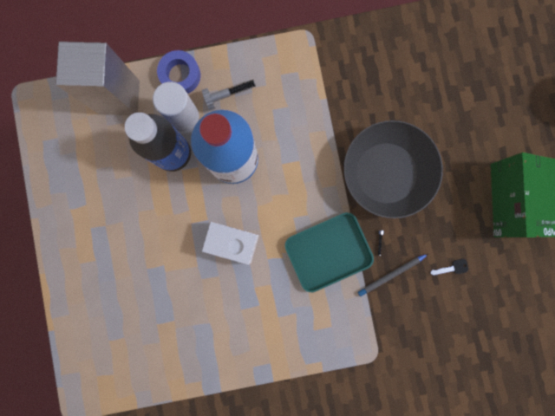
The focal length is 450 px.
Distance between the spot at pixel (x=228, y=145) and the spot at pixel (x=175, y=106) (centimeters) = 11
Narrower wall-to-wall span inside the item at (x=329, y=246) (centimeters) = 7
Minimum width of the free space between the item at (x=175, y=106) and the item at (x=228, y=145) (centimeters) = 3
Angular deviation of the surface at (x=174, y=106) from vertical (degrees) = 90
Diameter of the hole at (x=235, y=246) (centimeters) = 2
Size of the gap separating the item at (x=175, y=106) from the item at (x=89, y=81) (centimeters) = 4
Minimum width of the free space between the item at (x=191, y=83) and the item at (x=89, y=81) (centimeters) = 3
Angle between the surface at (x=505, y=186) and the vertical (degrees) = 0
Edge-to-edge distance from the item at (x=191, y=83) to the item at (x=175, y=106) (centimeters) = 1
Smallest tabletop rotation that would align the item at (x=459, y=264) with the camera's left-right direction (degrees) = 12
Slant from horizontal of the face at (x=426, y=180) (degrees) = 54
